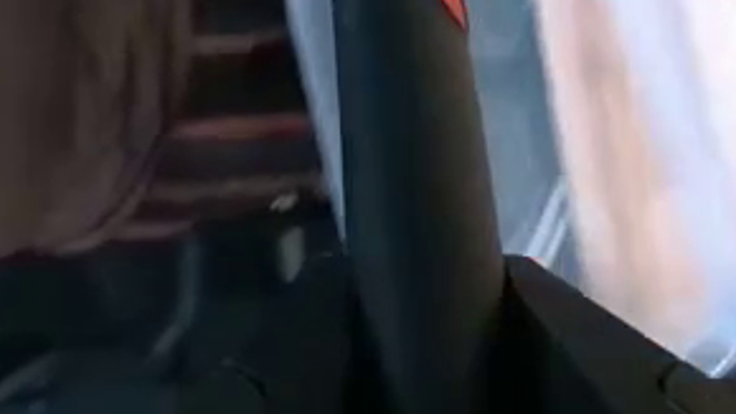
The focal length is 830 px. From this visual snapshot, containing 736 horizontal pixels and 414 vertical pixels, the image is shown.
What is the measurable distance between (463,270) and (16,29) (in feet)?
2.69

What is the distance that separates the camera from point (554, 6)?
1.606 feet

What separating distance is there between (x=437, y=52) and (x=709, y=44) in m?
0.36

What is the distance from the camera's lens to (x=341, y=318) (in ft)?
0.28

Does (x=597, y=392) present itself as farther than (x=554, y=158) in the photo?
No

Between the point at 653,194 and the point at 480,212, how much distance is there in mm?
380

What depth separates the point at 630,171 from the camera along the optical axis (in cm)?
45.9

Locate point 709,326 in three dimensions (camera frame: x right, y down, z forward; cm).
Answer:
(17.6, 6.1, 43.1)

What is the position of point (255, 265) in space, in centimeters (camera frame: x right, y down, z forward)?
(-22.1, 11.2, 162.4)

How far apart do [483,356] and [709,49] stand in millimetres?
379

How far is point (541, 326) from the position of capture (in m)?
0.08

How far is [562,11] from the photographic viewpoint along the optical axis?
0.49 meters

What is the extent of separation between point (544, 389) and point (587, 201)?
0.42 m

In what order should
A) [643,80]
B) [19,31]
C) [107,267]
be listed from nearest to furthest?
[643,80] → [19,31] → [107,267]

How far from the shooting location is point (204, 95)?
1.00 metres

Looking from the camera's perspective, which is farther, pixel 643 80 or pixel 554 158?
pixel 554 158

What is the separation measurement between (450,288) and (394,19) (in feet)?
0.12

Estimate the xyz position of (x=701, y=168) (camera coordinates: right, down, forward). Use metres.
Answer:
(0.172, -0.020, 0.426)

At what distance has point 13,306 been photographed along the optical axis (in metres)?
1.33

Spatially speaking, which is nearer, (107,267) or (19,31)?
(19,31)

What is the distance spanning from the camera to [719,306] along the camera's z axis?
42.5cm

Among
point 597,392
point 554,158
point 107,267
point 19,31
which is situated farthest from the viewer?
point 107,267

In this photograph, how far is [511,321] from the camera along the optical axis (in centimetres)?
9.2
